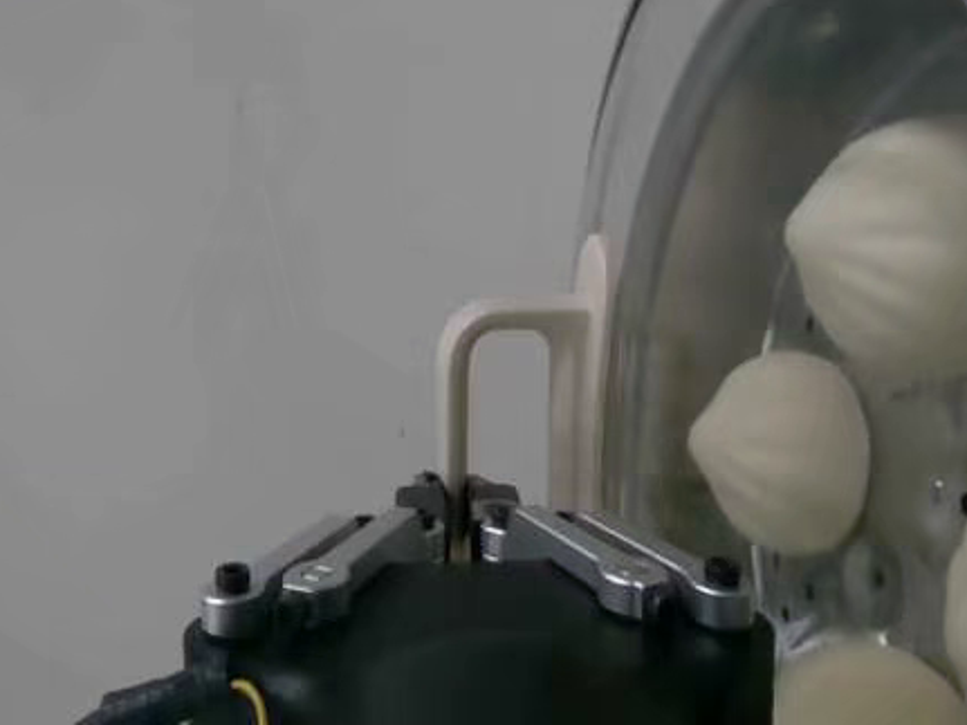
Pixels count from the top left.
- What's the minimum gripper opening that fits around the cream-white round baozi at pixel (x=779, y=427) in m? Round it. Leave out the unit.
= 0.06
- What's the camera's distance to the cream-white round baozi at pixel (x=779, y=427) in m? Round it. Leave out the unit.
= 0.26
